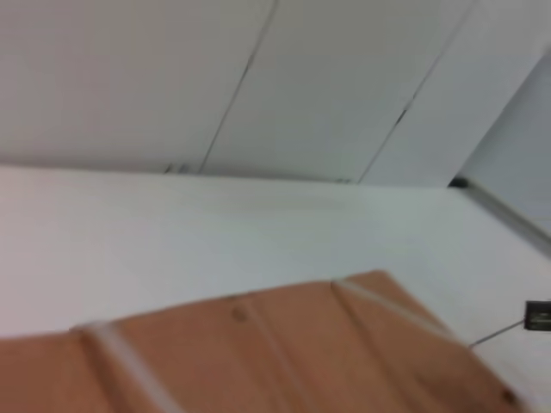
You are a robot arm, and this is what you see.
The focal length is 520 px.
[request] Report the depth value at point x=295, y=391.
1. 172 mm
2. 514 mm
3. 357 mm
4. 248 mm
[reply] 2
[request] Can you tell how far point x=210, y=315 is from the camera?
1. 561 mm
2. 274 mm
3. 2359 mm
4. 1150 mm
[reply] 1
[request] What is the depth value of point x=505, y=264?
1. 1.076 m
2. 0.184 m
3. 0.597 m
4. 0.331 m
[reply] 1
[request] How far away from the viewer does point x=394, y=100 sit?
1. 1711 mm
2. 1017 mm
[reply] 2
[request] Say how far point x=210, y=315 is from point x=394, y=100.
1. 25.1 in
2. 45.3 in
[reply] 1
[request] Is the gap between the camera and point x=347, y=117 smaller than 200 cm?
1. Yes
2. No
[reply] 1
